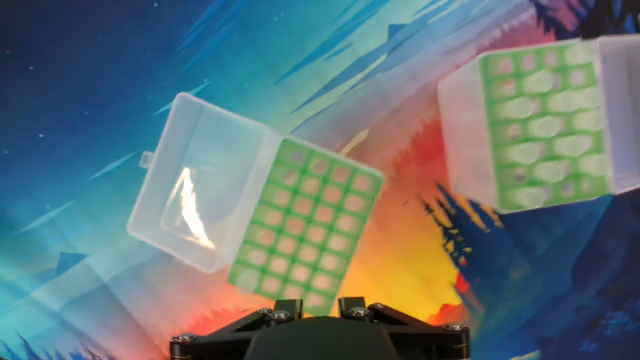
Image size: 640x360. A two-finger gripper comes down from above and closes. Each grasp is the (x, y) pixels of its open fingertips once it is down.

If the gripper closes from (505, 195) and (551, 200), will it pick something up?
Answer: Yes

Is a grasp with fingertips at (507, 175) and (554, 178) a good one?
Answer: No

